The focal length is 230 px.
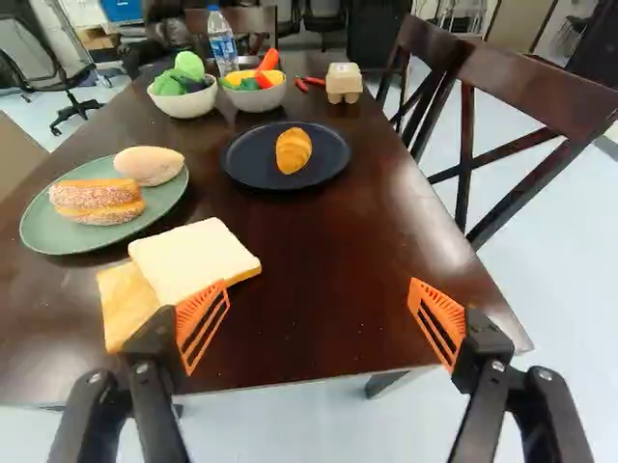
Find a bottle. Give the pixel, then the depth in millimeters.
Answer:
[221,43], 534 millimeters

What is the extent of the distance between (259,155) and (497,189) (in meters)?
1.698

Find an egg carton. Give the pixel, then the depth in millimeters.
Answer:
[344,82], 598 millimeters

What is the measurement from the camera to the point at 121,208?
0.334 meters

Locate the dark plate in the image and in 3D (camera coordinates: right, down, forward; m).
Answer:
(250, 173), at (-0.127, -0.129, 0.430)

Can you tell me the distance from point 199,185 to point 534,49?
5.822 m

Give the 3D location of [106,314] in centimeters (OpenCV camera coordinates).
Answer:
(-22.0, 7.6, 23.4)

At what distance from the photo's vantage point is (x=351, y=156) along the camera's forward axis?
0.474 m

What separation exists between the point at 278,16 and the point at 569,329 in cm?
344.3

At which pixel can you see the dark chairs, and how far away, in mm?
(525, 92), 400 mm

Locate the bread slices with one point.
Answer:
[198, 257]

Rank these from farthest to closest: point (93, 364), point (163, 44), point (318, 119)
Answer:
point (163, 44)
point (318, 119)
point (93, 364)

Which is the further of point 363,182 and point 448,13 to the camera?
point 448,13

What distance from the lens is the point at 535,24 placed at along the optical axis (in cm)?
337.9

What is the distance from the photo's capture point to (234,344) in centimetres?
24.1

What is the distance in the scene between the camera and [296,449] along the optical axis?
0.702 m

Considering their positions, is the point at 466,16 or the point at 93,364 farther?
the point at 466,16

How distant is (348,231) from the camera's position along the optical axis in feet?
1.130

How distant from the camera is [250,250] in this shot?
32.2cm

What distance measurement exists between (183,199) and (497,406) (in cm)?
45.2

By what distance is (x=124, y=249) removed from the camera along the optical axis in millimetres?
324

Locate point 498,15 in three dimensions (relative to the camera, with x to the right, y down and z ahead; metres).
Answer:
(2.759, -3.468, 3.308)
